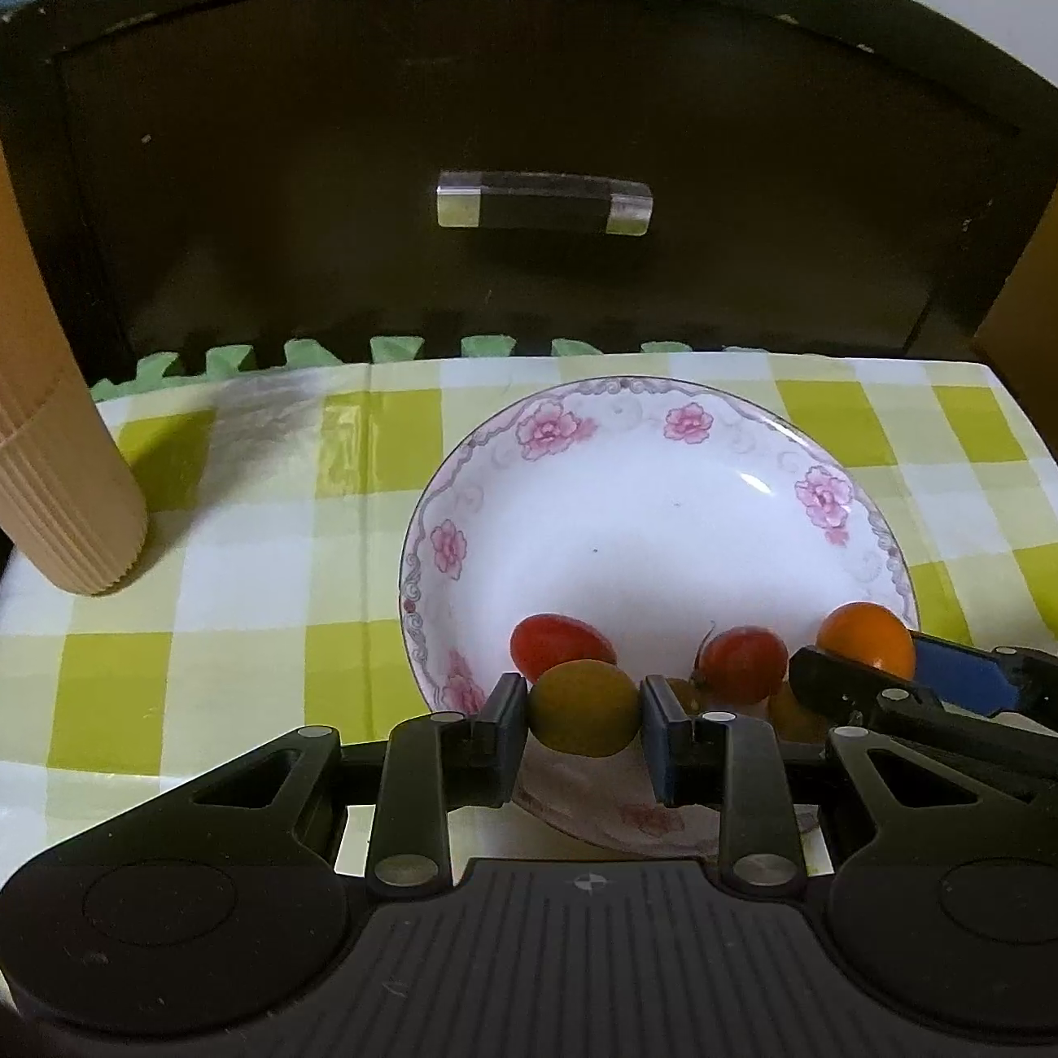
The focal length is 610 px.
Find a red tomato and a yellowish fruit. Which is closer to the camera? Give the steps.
Red tomato: pixel (543, 640), depth ≈ 18.2 cm
Yellowish fruit: pixel (583, 706), depth ≈ 13.9 cm
Depths: 13.9 < 18.2
Closer to the camera: yellowish fruit
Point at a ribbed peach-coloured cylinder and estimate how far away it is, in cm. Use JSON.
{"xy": [77, 541], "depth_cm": 15.8}
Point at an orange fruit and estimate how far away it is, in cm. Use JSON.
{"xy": [864, 633], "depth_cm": 16.6}
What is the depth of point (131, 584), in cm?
19.1
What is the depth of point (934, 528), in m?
0.264
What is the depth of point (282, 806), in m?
0.069
